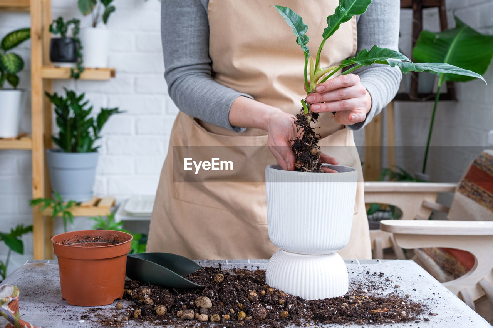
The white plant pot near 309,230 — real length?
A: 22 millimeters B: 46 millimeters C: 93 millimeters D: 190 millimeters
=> D
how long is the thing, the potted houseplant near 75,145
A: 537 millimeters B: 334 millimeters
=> B
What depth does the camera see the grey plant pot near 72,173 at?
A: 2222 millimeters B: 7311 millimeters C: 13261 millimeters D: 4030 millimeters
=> A
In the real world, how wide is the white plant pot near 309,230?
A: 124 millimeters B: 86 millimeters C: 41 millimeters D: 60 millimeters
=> A
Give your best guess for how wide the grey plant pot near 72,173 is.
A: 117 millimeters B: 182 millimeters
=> B
